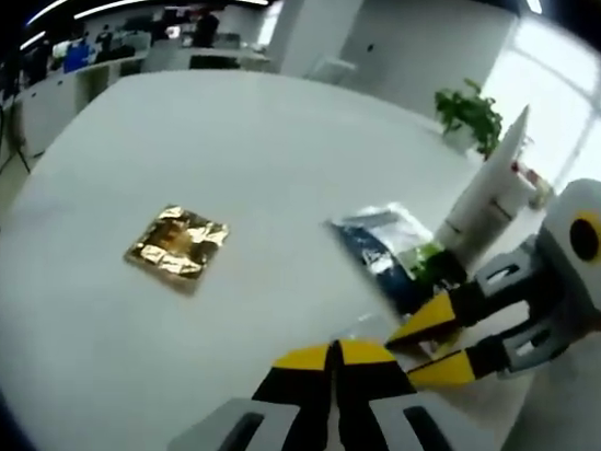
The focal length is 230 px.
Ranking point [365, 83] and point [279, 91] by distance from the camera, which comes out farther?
point [365, 83]
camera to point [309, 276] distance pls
16.4 cm
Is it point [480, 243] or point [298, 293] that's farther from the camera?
point [480, 243]
